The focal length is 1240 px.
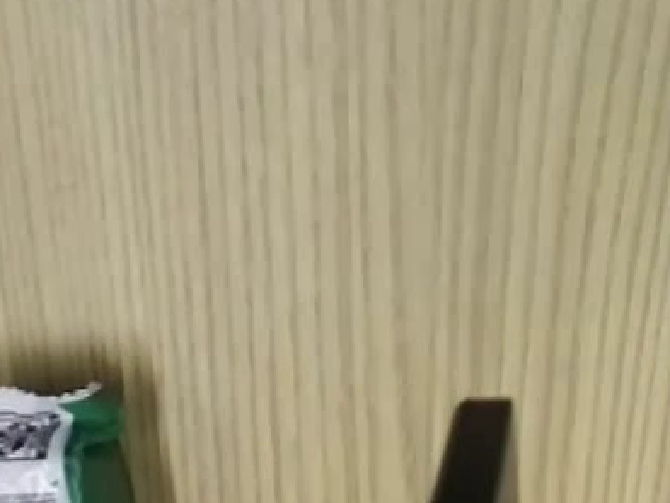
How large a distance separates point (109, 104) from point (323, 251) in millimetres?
56

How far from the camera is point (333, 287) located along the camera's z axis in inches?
11.57

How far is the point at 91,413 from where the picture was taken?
307mm

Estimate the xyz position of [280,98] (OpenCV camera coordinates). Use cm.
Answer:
(-1.1, -3.3, 28.3)

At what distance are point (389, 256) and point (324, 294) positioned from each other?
0.019 meters

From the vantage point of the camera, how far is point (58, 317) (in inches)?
12.48

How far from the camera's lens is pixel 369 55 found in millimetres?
274

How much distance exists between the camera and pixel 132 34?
28.8 cm

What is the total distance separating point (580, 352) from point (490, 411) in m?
0.137

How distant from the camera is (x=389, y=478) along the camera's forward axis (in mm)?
306

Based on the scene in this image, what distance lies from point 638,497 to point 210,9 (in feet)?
0.482

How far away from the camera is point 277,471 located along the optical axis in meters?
0.314

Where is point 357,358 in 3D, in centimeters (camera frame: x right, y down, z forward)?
(0.6, 2.5, 29.8)

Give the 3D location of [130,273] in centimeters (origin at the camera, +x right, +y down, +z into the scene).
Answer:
(-4.6, 0.5, 30.7)

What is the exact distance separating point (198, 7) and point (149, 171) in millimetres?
40

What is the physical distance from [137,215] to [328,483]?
0.078m

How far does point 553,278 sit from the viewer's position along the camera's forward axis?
27.8 cm

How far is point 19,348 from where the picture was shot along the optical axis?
323 mm
